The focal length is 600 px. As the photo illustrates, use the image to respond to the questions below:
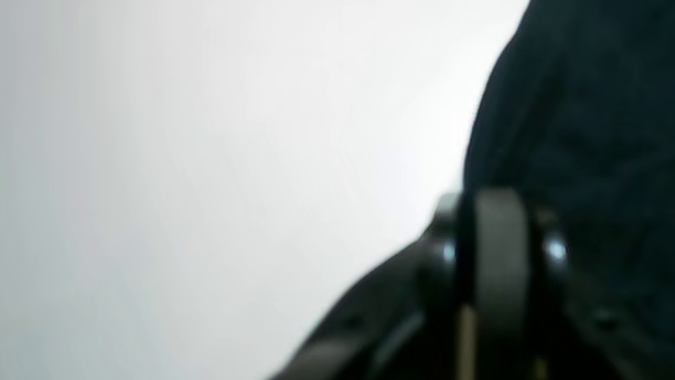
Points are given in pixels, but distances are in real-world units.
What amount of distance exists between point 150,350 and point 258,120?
2.67 inches

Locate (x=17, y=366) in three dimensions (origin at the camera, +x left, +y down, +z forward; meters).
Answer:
(0.073, 0.042, 0.157)

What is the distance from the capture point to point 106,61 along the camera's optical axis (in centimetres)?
19.9

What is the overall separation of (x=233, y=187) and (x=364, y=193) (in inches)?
1.37

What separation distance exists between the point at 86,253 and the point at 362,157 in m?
0.073

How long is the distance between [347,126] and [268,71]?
0.100 feet

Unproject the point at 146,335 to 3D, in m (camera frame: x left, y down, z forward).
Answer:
(0.045, 0.035, 0.155)

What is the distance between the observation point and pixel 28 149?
0.188 m

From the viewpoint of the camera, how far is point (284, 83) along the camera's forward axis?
0.611 ft

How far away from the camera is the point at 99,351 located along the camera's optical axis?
155 mm

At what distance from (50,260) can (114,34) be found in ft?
0.235

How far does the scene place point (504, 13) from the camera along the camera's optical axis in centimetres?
18.7

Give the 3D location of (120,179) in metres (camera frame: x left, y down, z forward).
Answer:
(0.055, -0.002, 0.178)

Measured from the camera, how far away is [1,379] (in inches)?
6.15

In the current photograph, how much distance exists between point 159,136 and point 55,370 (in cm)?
6.6

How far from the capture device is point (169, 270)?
0.163 meters

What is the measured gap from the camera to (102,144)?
185mm

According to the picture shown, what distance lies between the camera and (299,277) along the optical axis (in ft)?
0.510
